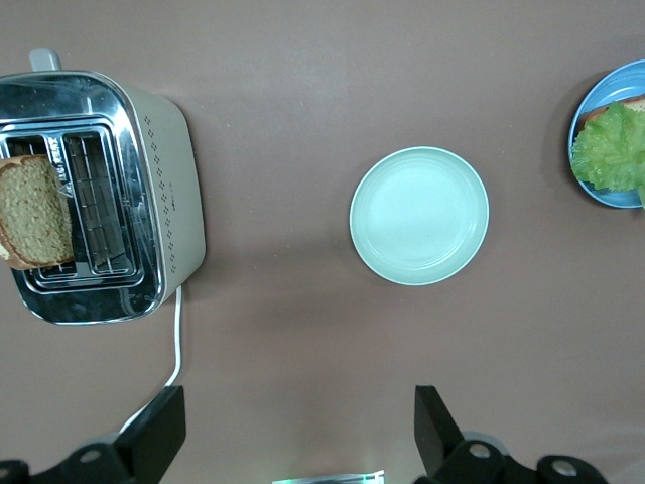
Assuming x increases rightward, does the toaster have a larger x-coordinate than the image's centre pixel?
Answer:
No.
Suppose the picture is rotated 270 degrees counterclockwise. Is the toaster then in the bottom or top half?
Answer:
Top.
